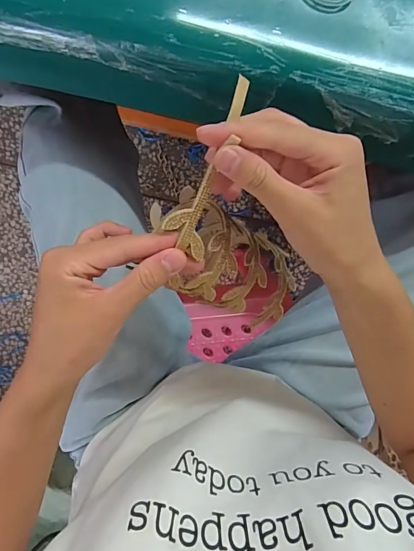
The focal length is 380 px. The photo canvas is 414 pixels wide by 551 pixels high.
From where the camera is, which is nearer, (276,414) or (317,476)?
(317,476)

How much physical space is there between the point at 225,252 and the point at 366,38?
183mm

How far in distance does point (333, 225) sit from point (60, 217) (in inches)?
10.15

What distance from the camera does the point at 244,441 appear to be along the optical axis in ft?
1.01

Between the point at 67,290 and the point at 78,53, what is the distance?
6.93 inches

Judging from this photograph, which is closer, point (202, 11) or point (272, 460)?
point (202, 11)

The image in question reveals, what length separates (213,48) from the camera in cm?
26.5

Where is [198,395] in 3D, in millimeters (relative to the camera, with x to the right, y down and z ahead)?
(-9, 126, 396)

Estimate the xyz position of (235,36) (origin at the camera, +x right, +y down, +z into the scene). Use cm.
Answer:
(2.0, -16.7, 26.2)

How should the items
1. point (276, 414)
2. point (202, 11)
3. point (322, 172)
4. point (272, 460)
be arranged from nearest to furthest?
point (322, 172)
point (202, 11)
point (272, 460)
point (276, 414)

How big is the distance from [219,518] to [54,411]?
0.12 meters

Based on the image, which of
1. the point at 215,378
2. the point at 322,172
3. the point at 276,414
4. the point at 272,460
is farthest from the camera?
the point at 215,378

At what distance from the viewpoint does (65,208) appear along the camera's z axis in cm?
35.9

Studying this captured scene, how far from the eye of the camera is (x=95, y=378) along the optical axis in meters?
0.40

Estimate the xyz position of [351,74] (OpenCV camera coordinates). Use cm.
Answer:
(10.3, -14.3, 26.7)

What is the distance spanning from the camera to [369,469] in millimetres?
264

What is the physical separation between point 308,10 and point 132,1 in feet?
0.40

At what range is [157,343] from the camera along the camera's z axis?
442 mm

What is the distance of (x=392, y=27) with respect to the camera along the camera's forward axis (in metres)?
0.27

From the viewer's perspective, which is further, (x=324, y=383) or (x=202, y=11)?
(x=324, y=383)

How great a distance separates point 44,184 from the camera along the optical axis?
1.188 ft

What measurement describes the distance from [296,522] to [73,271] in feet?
0.65

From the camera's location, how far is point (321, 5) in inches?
10.41
